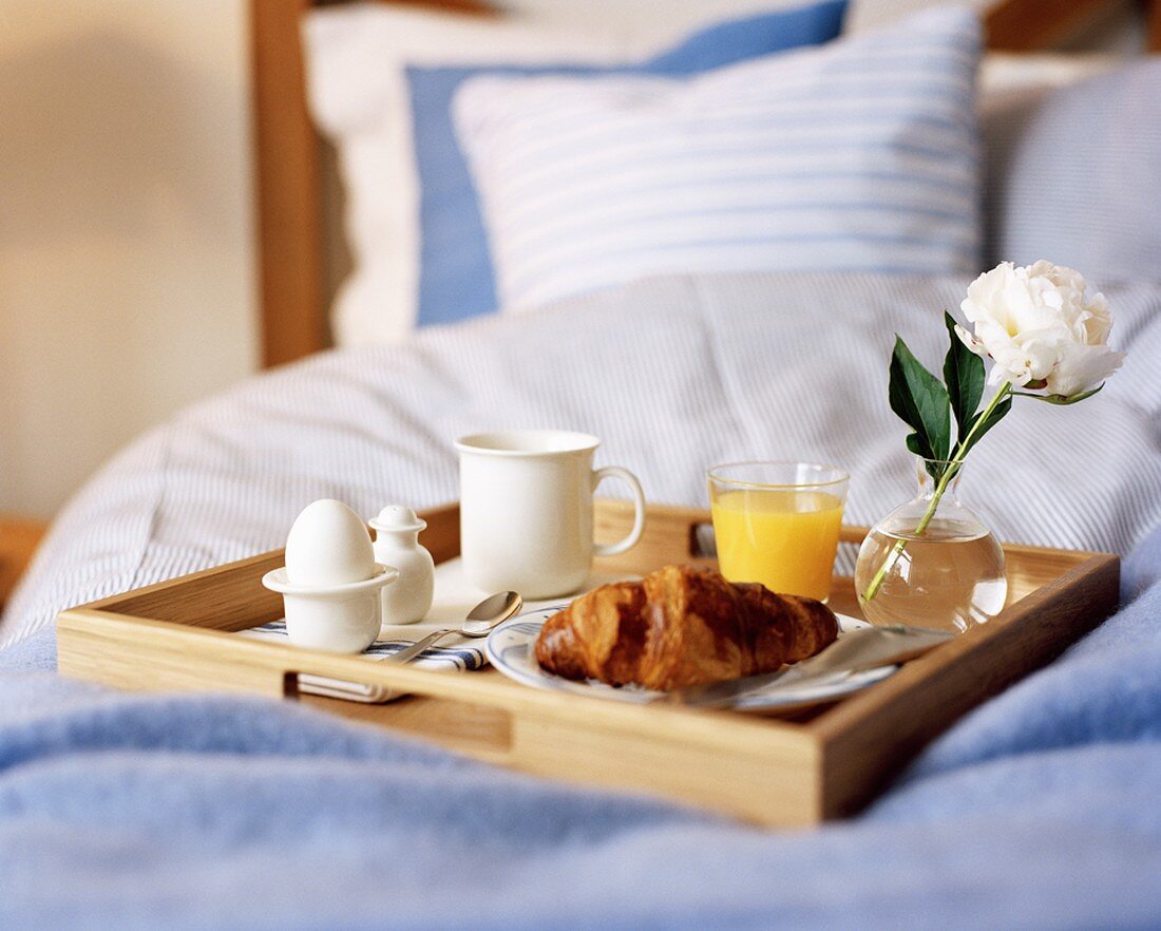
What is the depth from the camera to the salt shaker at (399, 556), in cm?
84.7
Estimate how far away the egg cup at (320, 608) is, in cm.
76.3
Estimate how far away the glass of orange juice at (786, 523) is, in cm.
88.7
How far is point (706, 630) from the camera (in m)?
0.666
